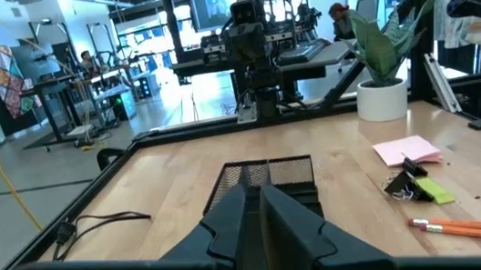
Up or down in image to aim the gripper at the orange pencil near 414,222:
Down
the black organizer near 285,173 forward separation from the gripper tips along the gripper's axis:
12.9 in
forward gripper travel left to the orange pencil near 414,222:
7.1 in
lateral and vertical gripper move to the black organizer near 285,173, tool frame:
Right: 3.5 in, down: 5.9 in
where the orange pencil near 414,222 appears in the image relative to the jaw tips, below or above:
Below
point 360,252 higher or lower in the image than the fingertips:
Lower
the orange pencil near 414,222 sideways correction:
Right: 8.1 in
